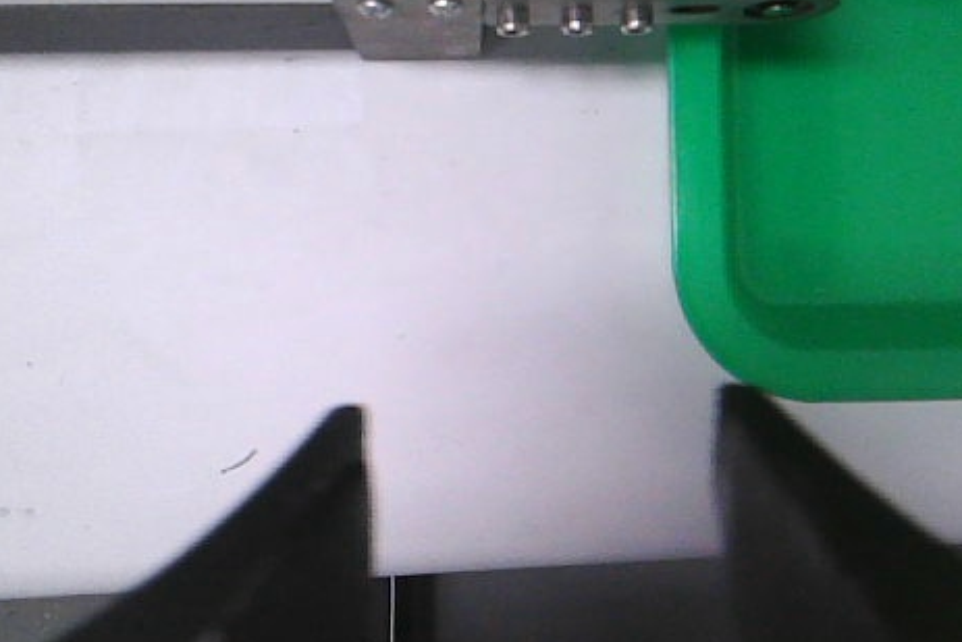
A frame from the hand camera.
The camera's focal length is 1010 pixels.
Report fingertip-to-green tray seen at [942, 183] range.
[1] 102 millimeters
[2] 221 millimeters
2
